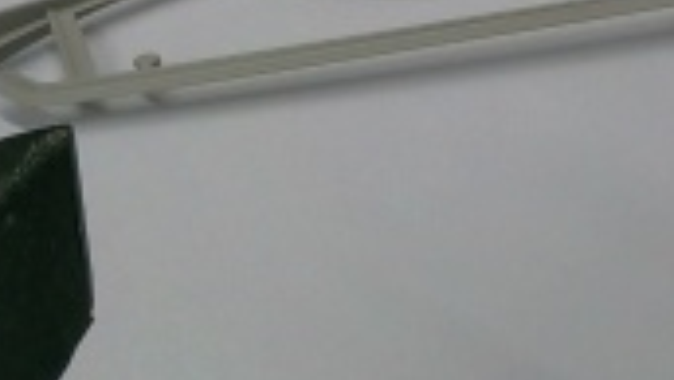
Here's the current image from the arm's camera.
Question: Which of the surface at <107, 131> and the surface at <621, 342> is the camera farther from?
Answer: The surface at <107, 131>.

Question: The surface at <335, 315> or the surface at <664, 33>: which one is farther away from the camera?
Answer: The surface at <664, 33>.

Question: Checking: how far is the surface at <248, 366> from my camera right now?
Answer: Approx. 24.4 cm.

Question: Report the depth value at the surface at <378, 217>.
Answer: Approx. 27.3 cm.

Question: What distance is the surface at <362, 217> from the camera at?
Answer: Approx. 27.3 cm.

